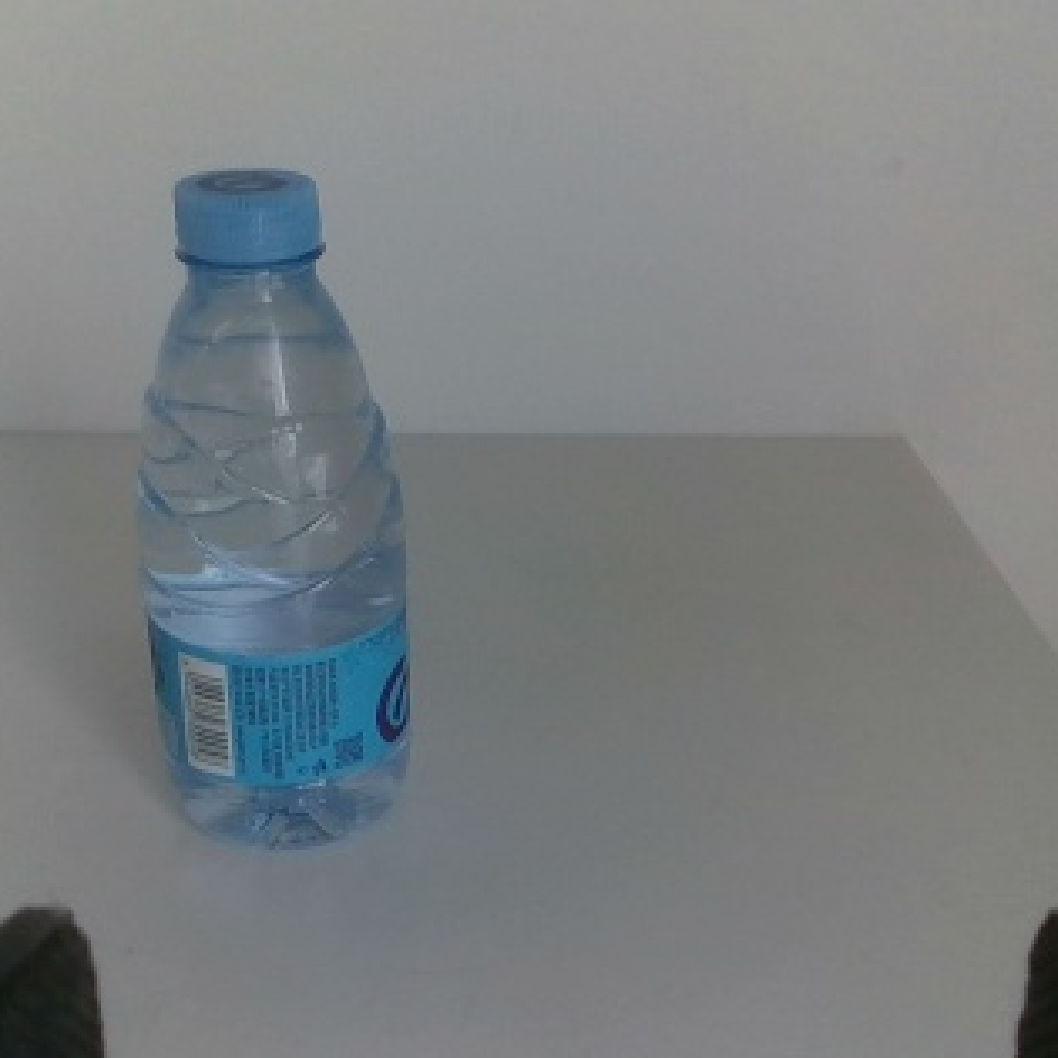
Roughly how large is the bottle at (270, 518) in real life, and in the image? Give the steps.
Actual size ≈ 16.5 cm
Edge pixels: (249, 173), (291, 844)
Apparent size = √((291 − 249)² + (844 − 173)²) = 672 px
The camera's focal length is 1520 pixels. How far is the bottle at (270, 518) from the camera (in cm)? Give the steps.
Distance from the camera = focal length × actual size ÷ apparent size = 1520 × 16.5 ÷ 672 = 37.3 cm
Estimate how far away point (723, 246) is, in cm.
63.2
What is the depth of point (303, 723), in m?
0.371
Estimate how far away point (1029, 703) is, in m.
0.489
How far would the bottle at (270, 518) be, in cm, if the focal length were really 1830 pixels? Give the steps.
Distance from the camera = focal length × actual size ÷ apparent size = 1830 × 16.5 ÷ 672 = 44.9 cm
